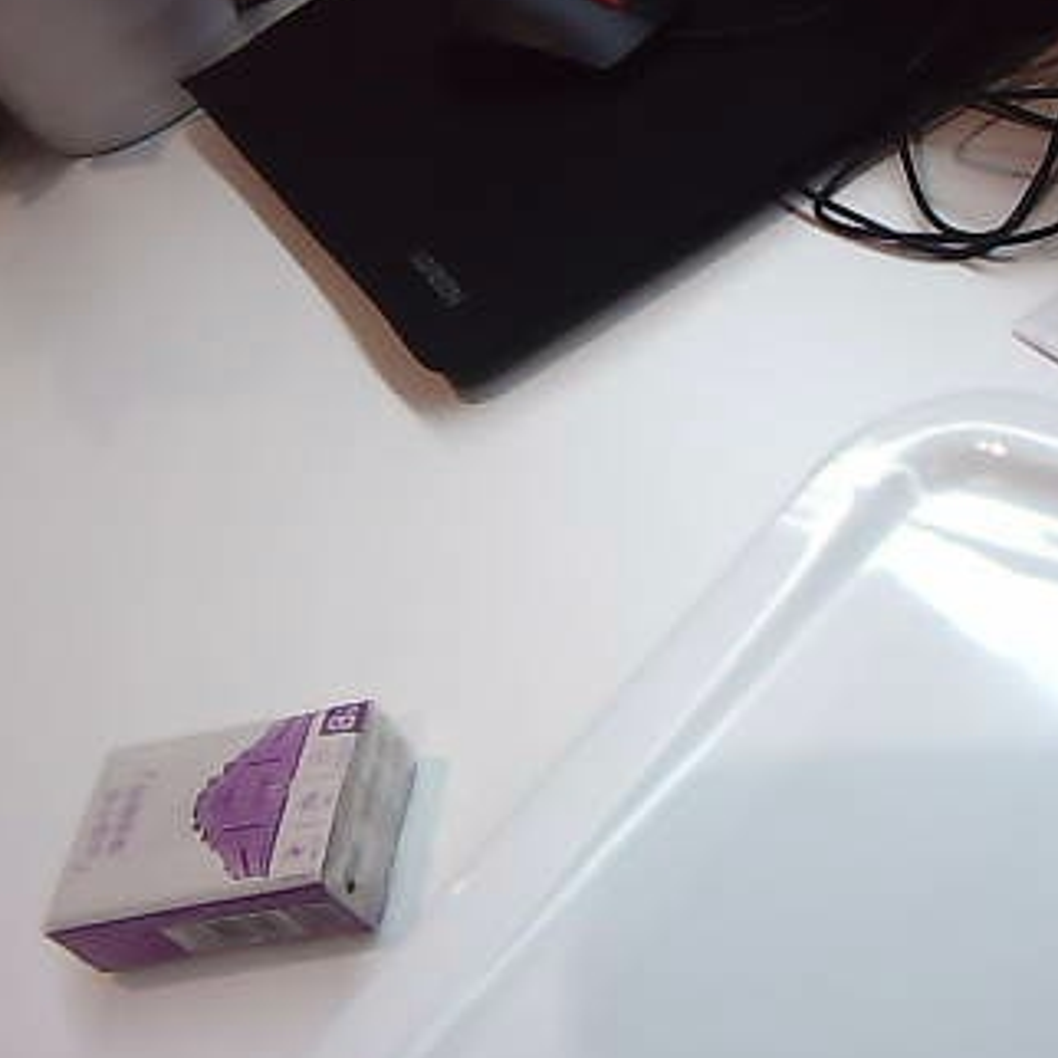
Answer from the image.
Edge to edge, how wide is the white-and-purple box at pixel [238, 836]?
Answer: roughly 5.4 cm
